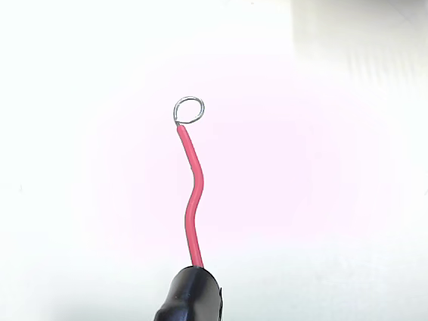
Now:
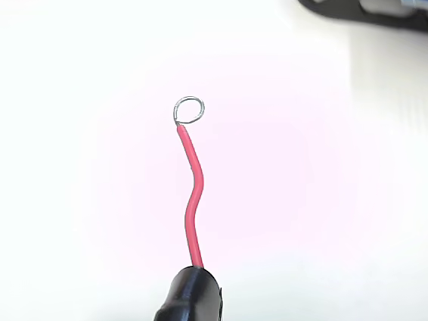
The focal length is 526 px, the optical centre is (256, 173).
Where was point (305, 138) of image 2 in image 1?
[254, 97]
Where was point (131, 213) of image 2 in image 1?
[75, 189]
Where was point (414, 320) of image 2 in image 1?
[384, 286]
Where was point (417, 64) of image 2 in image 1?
[373, 15]
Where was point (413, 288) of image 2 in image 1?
[380, 250]
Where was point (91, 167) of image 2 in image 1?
[35, 145]
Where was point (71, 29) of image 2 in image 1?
[16, 10]
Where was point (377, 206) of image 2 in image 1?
[335, 163]
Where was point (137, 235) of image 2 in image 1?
[81, 210]
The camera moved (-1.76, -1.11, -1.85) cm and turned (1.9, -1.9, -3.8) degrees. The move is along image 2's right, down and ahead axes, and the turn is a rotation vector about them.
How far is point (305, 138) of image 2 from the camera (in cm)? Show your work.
Match in image 1: (254, 97)
Lens distortion: small
Without the rotation = (254, 97) rotated by (-1.9, 1.9, 3.8) degrees = (276, 115)
Shift in x = 276 - 305 = -29 px
Pixels from centre = 276 - 256 = 20 px
Depth = (focal length * move right - pixels from centre * move ahead) / shift = (526 * (-1.76) - 20 * (-1.85)) / (-29) = (-925.76 - (-37)) / (-29) = -888.76 / (-29) = 30.6 cm
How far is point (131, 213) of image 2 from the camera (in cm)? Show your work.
Match in image 1: (75, 189)
Lens distortion: too large to triangulate
Estimated depth: about 27.6 cm
